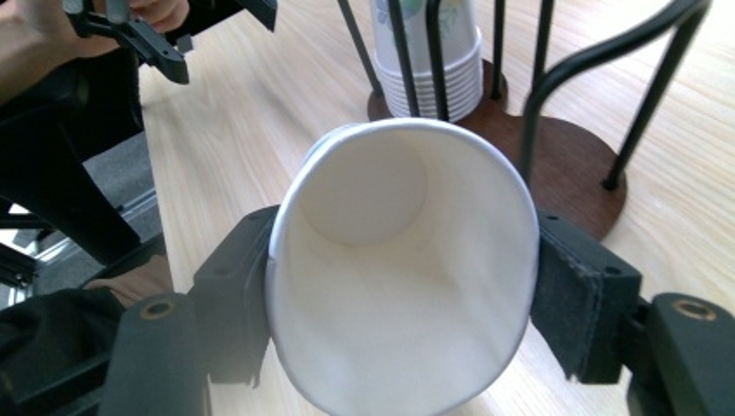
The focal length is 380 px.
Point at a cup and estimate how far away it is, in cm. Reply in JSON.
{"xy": [416, 297], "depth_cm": 11.5}
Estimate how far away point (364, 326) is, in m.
0.101
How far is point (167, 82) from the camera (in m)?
0.445
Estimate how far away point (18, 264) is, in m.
1.348
